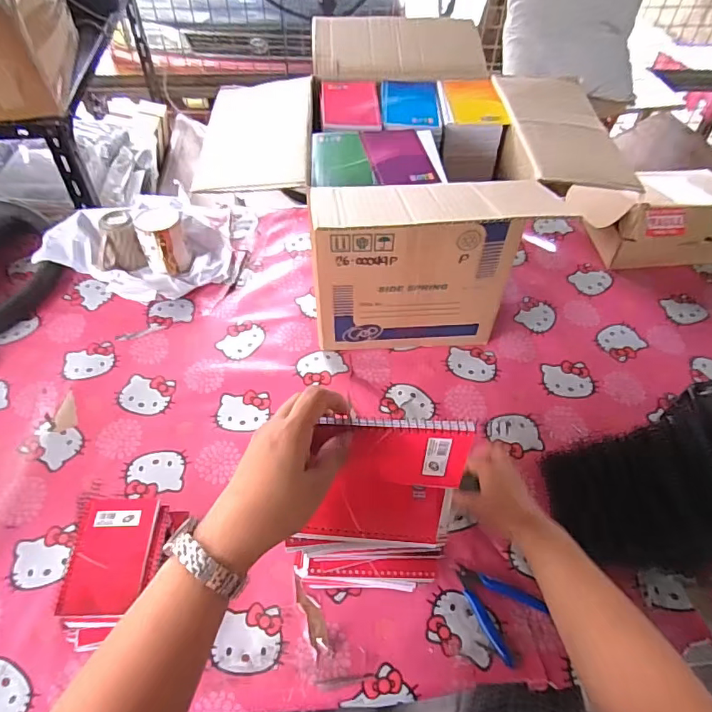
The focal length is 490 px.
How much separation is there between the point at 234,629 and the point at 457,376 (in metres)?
0.479

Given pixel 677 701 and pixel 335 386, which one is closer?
pixel 677 701

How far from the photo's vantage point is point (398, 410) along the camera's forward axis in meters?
0.736

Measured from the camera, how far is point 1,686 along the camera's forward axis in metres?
0.490

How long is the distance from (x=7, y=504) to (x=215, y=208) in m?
0.668

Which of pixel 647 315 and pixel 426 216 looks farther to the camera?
pixel 647 315

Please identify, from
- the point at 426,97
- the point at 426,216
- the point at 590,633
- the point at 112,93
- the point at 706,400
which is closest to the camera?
the point at 590,633

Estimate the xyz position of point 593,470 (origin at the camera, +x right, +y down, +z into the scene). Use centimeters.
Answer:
(30.7, 14.9, 61.6)

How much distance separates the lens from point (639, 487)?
0.580 m

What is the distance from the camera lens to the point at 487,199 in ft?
1.773

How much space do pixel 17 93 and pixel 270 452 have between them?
94.1 cm

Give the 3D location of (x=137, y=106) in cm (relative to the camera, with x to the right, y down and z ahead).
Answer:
(-66.6, -75.4, 158.6)

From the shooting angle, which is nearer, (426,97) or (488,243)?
(488,243)

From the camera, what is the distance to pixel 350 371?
783mm

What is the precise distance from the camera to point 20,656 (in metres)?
0.512

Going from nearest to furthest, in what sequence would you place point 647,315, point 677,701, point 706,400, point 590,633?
point 677,701 → point 590,633 → point 706,400 → point 647,315

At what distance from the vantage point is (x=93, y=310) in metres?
0.861

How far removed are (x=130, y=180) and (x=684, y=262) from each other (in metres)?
1.232

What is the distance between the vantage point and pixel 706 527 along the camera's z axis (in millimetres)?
536

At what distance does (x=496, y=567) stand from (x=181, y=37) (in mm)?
1784

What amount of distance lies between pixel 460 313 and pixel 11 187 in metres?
1.103

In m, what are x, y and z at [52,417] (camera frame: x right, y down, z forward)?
(-0.442, 0.092, 0.713)

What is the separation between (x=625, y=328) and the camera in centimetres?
85.0
